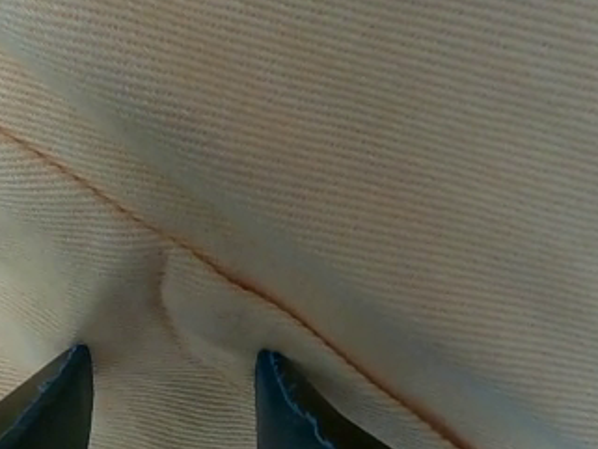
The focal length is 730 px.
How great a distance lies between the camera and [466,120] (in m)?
0.112

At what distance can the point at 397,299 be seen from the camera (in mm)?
127

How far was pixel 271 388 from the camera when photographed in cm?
12.6

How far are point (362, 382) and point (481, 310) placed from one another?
30 millimetres

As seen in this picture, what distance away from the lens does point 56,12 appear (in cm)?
11.0

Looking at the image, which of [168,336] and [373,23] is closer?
[373,23]

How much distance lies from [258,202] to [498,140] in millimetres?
38

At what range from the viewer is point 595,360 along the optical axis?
131mm

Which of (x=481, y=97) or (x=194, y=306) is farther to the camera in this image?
(x=194, y=306)

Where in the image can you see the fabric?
(392, 75)

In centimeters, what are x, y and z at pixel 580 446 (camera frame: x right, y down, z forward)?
(5.3, 4.2, 14.2)

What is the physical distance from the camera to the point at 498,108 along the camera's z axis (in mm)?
110

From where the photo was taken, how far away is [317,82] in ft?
0.367

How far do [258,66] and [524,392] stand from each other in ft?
0.248

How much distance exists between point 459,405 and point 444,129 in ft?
0.190

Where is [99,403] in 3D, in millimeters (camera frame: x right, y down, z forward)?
(-44, 39, 154)

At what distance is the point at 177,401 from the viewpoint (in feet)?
0.505
